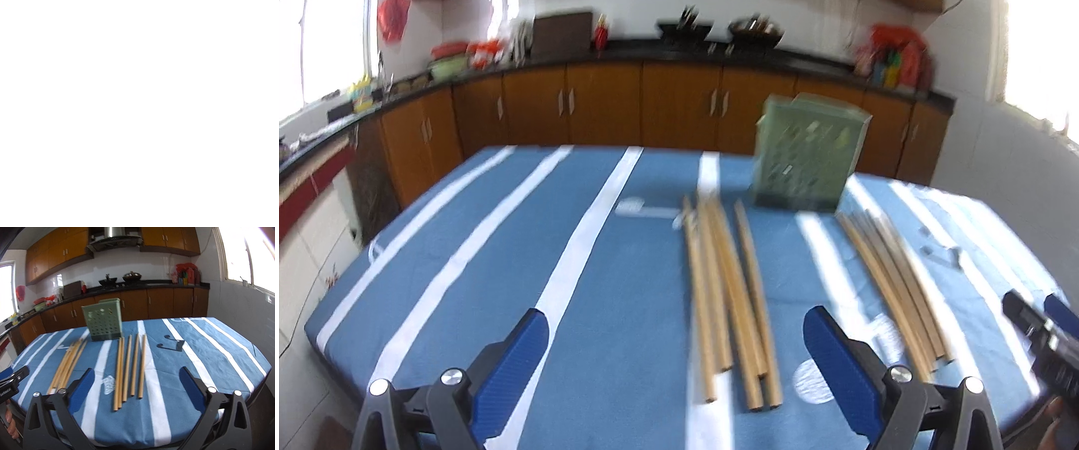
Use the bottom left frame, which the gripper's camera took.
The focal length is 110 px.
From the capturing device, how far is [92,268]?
157.2 centimetres

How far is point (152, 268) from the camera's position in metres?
1.721

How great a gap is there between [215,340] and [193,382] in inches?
14.08

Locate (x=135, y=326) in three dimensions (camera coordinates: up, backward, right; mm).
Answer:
(58, -493, -7)

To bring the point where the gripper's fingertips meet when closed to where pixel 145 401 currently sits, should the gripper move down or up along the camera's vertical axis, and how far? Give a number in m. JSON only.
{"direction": "down", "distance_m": 0.086}

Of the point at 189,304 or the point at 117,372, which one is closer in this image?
the point at 117,372

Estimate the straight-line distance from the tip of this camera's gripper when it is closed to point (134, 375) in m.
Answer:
0.120

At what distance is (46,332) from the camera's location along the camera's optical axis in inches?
57.51

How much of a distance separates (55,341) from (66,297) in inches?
70.55

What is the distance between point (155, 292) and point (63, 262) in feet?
5.552

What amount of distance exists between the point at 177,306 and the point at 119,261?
4.441 ft

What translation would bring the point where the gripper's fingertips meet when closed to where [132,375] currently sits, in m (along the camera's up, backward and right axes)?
(-0.051, -0.112, -0.014)

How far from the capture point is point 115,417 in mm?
150

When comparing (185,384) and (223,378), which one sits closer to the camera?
(185,384)

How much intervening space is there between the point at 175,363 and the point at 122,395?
155 mm

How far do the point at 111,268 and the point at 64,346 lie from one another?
6.079 ft

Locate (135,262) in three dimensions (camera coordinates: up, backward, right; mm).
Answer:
(1436, -1632, -27)

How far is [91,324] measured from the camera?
36.4 cm

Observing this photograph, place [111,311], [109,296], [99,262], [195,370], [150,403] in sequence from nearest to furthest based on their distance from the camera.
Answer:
[150,403] < [195,370] < [111,311] < [109,296] < [99,262]

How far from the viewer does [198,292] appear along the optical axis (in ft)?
4.809

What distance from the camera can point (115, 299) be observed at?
0.371 meters

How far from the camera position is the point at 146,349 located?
0.330 meters

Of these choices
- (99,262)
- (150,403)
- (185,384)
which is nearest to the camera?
(185,384)

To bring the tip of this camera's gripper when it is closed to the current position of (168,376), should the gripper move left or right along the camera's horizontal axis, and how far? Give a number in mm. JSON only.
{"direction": "right", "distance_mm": 71}

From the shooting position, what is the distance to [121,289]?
135.7 centimetres

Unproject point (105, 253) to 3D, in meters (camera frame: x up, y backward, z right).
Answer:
(1.618, -1.455, -0.603)

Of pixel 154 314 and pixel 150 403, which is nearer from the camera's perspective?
pixel 150 403
